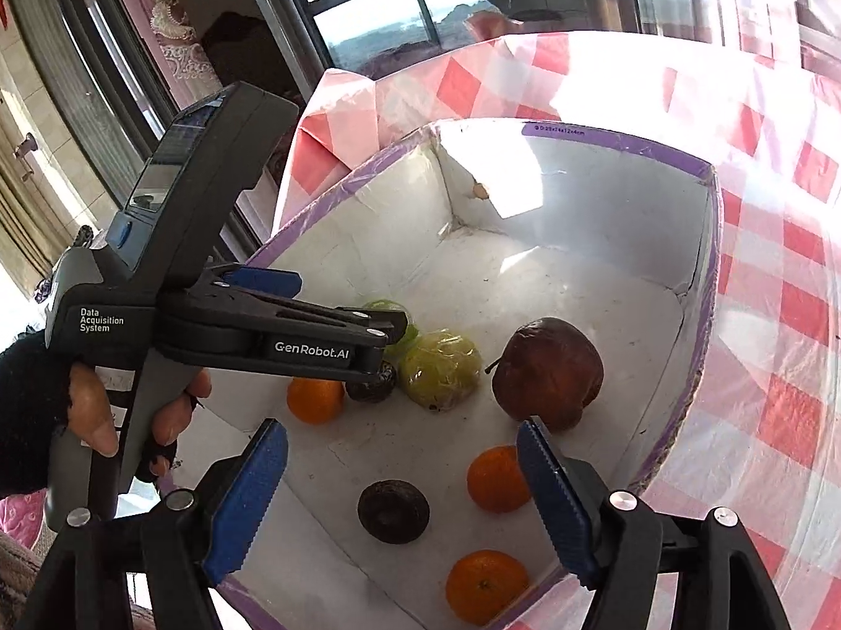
Q1. I'd like to know the width of the plastic-wrapped green fruit at (440, 367).
A1. 0.052 metres

Q2. Estimate how far from the lens the white purple-rimmed cardboard box is.
A2. 0.264 metres

Q3. How far off is the plastic-wrapped green fruit at (440, 367) from whoever took this picture?
A3. 0.248 metres

